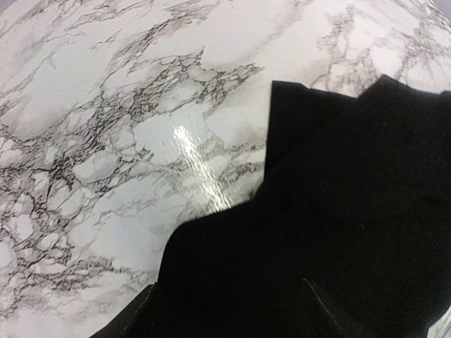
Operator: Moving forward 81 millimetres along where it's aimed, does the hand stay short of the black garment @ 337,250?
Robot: nope
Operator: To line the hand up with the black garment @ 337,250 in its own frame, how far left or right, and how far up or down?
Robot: Shift 82 millimetres to the right and 37 millimetres down.
